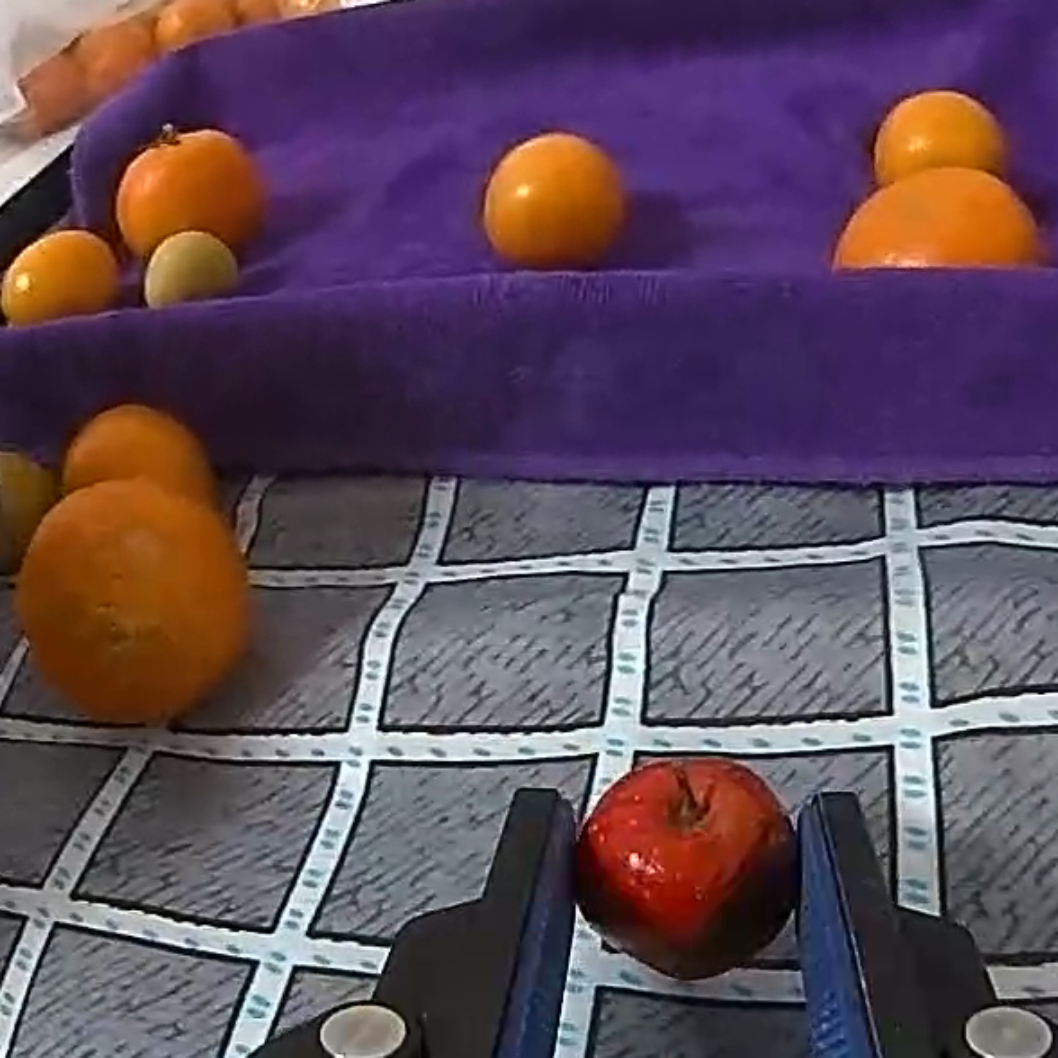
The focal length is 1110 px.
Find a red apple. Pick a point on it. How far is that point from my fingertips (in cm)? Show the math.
Where the fingertips would meet: at (693, 853), depth ≈ 12.9 cm
Red apple: at (688, 848), depth ≈ 11.0 cm
Forward = object depth − fingertip depth = 11.0 − 12.9 = -1.9 cm
Right of the fingertips ≈ -0.1 cm
Down from the fingertips ≈ -0.6 cm
Distance = √(forward² + right² + down²) = √((-1.9)² + (-0.1)² + (-0.6)²) = 2.0 cm
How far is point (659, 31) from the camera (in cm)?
33.7
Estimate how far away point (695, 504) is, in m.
0.196
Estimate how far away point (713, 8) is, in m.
0.331
